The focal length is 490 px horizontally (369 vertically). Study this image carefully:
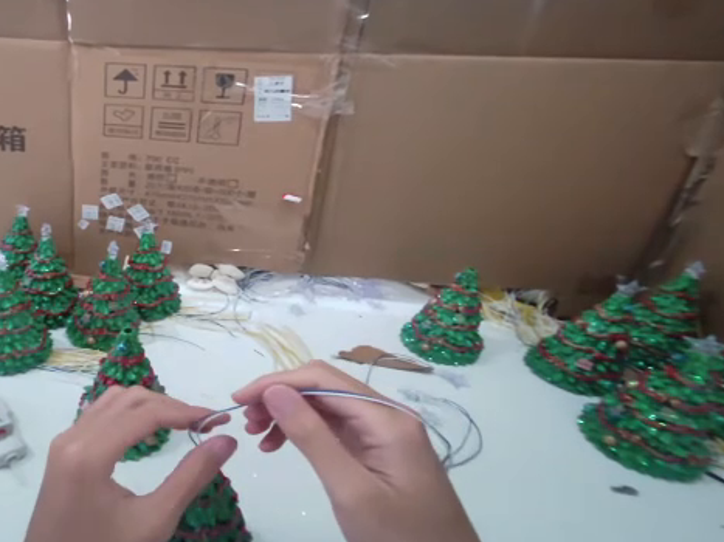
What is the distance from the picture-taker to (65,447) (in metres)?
0.258

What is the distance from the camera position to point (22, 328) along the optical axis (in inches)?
20.20

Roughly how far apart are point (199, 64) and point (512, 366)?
0.690 metres

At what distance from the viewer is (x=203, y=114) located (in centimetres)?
62.4

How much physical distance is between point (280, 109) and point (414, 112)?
180mm

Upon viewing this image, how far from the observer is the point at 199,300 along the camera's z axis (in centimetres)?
75.9

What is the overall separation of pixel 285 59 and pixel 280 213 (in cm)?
29.1

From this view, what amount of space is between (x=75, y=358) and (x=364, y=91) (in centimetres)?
60.8

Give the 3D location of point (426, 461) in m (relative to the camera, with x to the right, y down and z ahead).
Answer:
(0.023, 0.115, 0.283)

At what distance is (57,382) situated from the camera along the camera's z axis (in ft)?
1.745

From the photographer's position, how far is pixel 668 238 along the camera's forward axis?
88.6 centimetres

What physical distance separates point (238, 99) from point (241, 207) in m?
0.211

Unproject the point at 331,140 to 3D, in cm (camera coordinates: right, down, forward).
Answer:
(-3.5, -24.4, 69.2)

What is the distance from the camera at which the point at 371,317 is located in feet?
2.790

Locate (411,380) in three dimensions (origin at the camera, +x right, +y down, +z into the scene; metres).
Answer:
(0.049, 0.175, 0.723)

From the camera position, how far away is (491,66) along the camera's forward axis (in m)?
0.667

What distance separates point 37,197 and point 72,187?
2.55 inches

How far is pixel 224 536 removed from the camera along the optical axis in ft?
1.215
